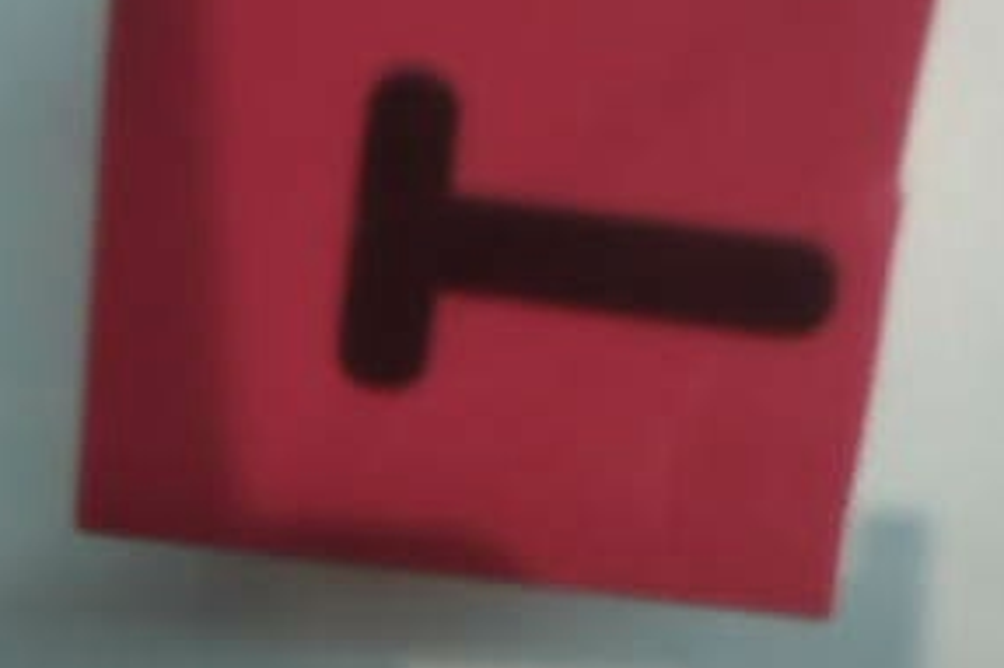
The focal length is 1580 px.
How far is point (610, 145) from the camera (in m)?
0.095
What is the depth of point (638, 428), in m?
0.100
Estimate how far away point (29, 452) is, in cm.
15.9
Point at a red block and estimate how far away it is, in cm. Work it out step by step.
Pixel: (659, 33)
Edge pixels: (107, 148), (889, 238)
Span in pixels = √((889 - 107)² + (238 - 148)²) = 787 px
Physical span ≈ 4.8 cm
Depth = focal length × physical span / span in pixels = 1580 × 4.8 / 787 = 9.6 cm
